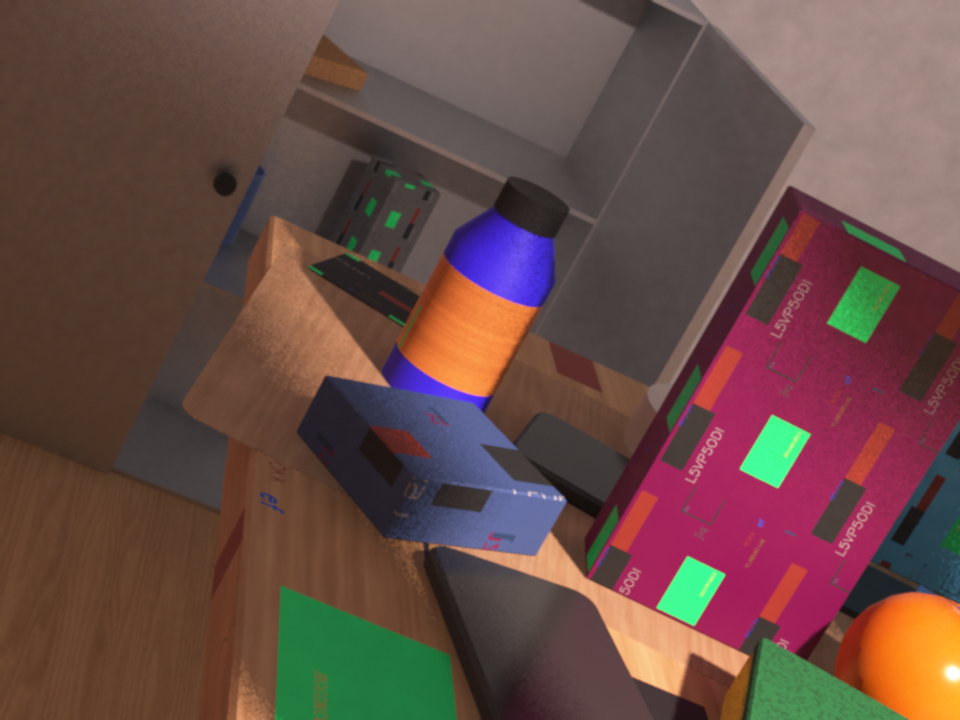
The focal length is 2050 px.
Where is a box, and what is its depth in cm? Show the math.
Position in the image: (788, 434)
Edge pixels: (687, 625), (906, 245)
Apparent span = sqrt((906 - 687)^2 + (625 - 245)^2) = 439 px
True span ≈ 17.1 cm
Distance from the camera = focal length * true span / apparent span = 2050 * 17.1 / 439 = 79.9 cm
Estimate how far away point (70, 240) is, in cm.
242.5
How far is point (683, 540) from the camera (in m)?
0.796
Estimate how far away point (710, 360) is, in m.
0.776
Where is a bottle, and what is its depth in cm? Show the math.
Position in the image: (481, 299)
Edge pixels: (434, 270), (533, 322)
Apparent span = sqrt((533 - 434)^2 + (322 - 270)^2) = 112 px
True span ≈ 4.8 cm
Distance from the camera = focal length * true span / apparent span = 2050 * 4.8 / 112 = 87.9 cm
